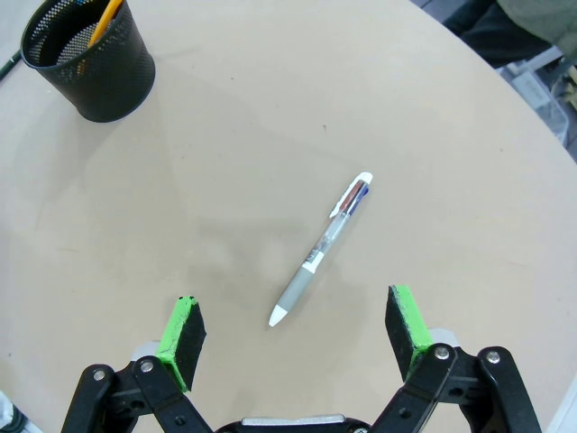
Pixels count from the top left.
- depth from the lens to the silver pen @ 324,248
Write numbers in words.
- two hundred forty-five millimetres
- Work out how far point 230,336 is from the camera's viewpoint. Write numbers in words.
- two hundred thirty-six millimetres
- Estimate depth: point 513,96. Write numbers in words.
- two hundred ninety-eight millimetres
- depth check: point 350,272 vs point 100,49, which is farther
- point 350,272
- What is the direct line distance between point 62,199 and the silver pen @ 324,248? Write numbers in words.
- two hundred eighteen millimetres
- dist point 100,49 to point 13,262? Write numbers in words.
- one hundred ninety-nine millimetres
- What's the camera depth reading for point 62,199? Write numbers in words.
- two hundred twenty-six millimetres
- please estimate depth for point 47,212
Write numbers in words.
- two hundred twenty-three millimetres
